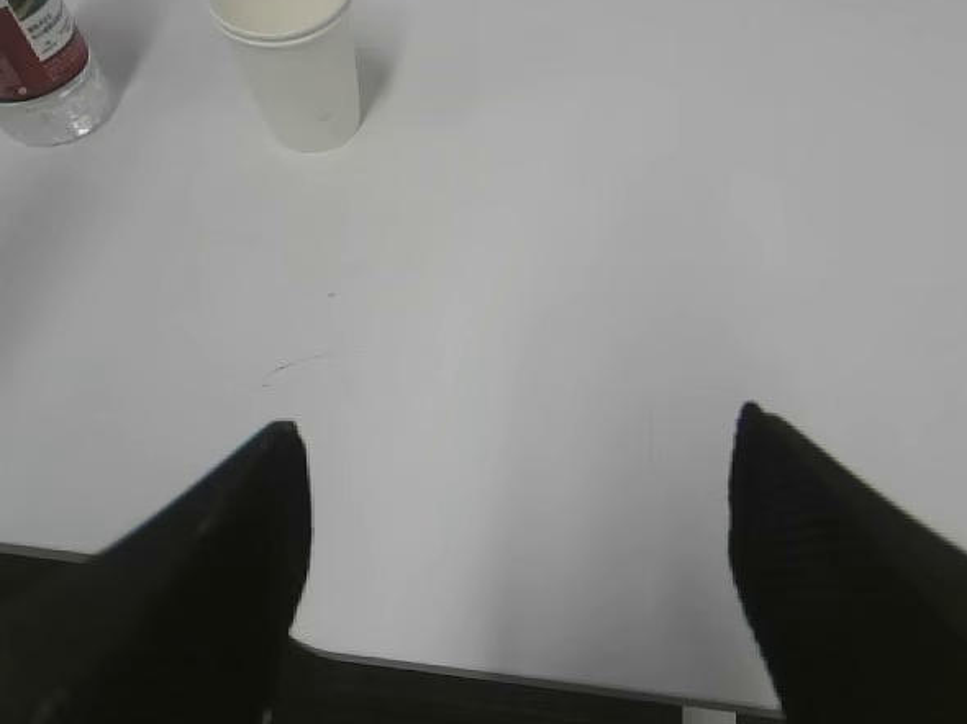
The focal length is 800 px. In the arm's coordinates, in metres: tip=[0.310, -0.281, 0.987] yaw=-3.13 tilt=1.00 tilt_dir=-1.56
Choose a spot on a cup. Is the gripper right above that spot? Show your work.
Cup: at (290, 48)
Spot straight below the gripper: (509, 683)
Gap right in the picture ≈ -0.109 m
Gap up in the picture ≈ 0.279 m
Picture right, in the arm's axes = (cos(yaw), sin(yaw)) = (cos(-3.13), sin(-3.13)) = (-1.000, -0.012)
Picture up, in the arm's axes = (-sin(yaw), cos(yaw)) = (0.012, -1.000)
Move = gap right * picture right + gap up * picture up = -0.109 * (-1.000, -0.012) + 0.279 * (0.012, -1.000) = (0.112, -0.278) m
New position = tip + move = (0.310, -0.281) + (0.112, -0.278) = (0.422, -0.559) m
Length of the move = sqrt(0.112^2 + (-0.278)^2) = 0.300 m
Lined up (within 0.02 m)? 0.300 >= 0.02, so no
